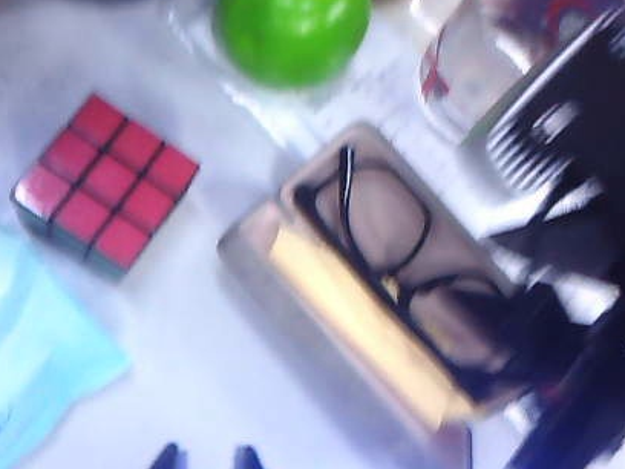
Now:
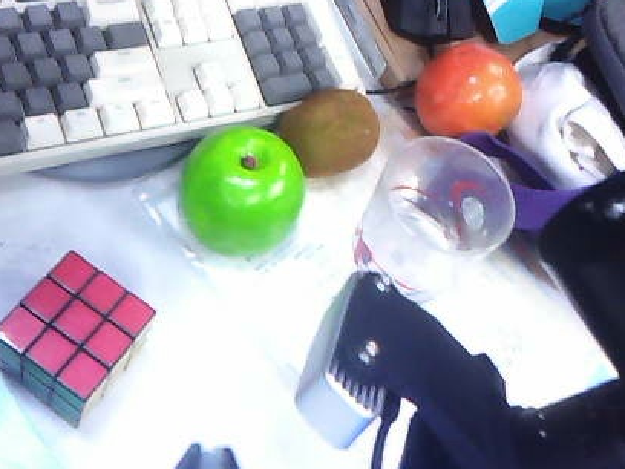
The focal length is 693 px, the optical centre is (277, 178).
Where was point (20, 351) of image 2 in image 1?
[46, 218]
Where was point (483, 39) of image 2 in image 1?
out of view
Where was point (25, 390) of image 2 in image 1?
[54, 249]
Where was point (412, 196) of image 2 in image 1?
[500, 16]
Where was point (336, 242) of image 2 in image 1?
[401, 72]
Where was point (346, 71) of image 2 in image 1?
out of view
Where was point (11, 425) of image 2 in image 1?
[44, 297]
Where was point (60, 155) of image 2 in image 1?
out of view
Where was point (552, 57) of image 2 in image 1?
out of view
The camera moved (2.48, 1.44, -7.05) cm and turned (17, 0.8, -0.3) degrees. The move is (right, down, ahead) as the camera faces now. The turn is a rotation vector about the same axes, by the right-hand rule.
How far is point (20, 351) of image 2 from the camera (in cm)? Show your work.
In image 1: (46, 218)
Lens distortion: small
With the camera's turn undone = (46, 218) rotated by (-17, -0.8, 0.3) degrees = (19, 434)
Disparity in y = 434 - 351 = 83 px
Pixels from centre = 434 - 178 = 256 px
Depth = (focal length * move down - pixels from centre * move ahead) / disparity = (693 * 1.44 - 256 * (-7.05)) / 83 = (997.92 - (-1804.8)) / 83 = 2802.72 / 83 = 33.8 cm
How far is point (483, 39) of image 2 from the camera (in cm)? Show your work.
In image 1: out of view, so can't triangulate
Estimated depth ~ 59.2 cm
